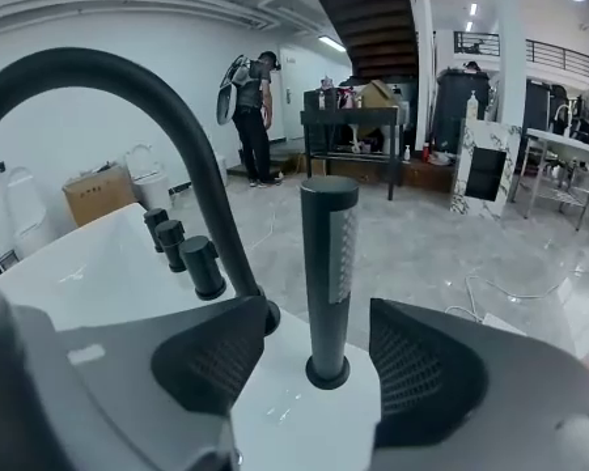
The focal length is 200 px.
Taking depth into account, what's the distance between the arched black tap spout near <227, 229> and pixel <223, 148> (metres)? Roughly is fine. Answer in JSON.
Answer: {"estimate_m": 3.3}
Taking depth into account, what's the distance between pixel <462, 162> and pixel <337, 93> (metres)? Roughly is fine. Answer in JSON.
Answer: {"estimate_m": 1.7}
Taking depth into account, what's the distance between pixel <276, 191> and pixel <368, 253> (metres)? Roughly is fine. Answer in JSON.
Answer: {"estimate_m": 1.4}
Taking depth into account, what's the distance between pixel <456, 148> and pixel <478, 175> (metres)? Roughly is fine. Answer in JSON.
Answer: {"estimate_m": 0.7}
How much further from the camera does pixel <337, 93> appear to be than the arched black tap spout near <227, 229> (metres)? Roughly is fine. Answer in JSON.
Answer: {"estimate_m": 1.8}
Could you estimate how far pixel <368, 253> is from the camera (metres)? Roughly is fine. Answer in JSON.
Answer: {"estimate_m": 1.2}
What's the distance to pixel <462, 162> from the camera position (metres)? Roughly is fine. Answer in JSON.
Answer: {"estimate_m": 1.2}
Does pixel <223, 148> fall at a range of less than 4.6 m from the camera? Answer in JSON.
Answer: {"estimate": true}
